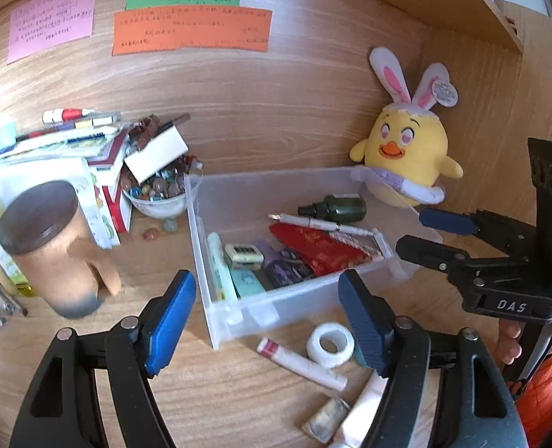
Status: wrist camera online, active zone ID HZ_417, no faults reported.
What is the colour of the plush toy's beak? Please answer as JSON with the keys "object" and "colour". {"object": "plush toy's beak", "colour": "orange"}
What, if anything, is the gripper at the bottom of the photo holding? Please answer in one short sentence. The gripper is not holding anything.
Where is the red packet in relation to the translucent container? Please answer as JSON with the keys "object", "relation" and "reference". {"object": "red packet", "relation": "in", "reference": "translucent container"}
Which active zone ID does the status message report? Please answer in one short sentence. The reported active zone ID is HZ_417.
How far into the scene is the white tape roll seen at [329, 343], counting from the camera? approximately 0.211 metres
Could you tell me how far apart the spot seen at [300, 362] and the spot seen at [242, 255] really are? approximately 0.115 metres
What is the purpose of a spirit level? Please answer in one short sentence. A spirit level is used to check whether a surface is horizontal or vertical.
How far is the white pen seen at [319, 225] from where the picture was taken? approximately 0.312 metres
